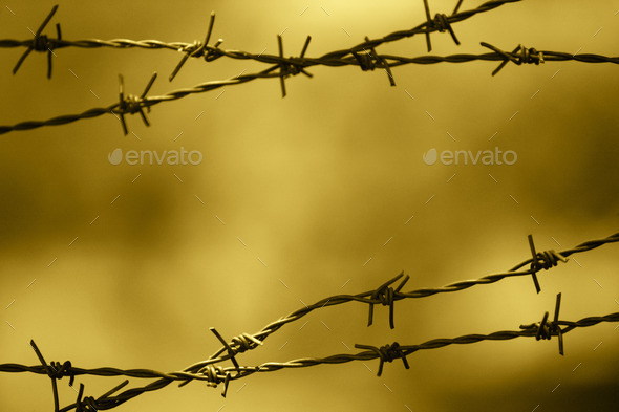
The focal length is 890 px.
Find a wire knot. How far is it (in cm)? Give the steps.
Location: (42, 43)
Edge pixels: (14, 73), (57, 4)
Size in the image = sqrt((57 - 14)^2 + (73 - 4)^2) = 81 px
Physical size: about 3.4 cm
Distance = focal length * physical size / size in the image = 890 * 3.4 / 81 = 37.4 cm
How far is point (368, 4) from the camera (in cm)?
50.6
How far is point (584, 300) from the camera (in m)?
0.50
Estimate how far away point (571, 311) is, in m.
0.49
